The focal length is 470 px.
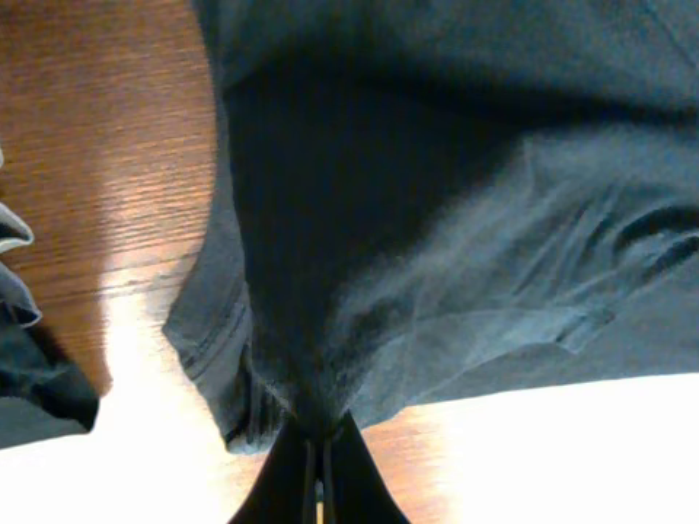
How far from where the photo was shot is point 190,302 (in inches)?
7.65

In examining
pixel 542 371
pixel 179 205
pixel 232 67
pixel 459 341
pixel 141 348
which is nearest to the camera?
pixel 232 67

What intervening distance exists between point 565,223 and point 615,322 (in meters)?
0.067

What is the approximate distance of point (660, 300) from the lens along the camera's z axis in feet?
0.757

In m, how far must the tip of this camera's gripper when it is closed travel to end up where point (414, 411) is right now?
0.166

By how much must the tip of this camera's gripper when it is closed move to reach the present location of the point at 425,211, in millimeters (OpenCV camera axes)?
(34, -53, 87)

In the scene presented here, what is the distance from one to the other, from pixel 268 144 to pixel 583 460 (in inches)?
10.65

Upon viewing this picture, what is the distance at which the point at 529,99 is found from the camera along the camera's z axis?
17.6 cm

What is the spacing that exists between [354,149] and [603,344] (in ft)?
0.547

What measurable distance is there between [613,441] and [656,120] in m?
0.197

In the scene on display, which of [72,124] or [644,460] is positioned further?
[644,460]

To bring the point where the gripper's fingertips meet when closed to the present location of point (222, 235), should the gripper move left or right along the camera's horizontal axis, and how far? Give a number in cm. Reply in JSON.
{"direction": "left", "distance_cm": 4.4}

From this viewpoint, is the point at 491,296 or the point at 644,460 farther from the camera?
the point at 644,460

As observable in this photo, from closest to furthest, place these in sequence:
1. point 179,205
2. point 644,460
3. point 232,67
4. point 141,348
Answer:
point 232,67
point 179,205
point 141,348
point 644,460

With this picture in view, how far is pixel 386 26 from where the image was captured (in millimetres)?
154

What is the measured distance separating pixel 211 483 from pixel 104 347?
0.356 ft

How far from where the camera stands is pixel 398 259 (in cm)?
18.7

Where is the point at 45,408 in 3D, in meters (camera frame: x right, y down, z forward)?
(-0.119, 0.058, 0.178)

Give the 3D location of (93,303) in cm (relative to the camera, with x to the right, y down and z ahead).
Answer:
(-10.5, 1.7, 18.9)

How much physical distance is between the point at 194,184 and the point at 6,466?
188 millimetres

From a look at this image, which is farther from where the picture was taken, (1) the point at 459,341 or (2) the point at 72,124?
(1) the point at 459,341

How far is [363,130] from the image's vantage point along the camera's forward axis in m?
0.169

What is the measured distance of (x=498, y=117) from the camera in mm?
177

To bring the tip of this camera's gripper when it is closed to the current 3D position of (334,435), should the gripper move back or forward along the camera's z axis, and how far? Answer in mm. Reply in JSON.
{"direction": "back", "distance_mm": 17}

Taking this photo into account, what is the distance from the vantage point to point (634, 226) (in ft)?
0.686

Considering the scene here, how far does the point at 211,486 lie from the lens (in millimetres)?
260

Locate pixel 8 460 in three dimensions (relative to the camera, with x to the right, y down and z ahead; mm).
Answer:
(-172, 100, 228)
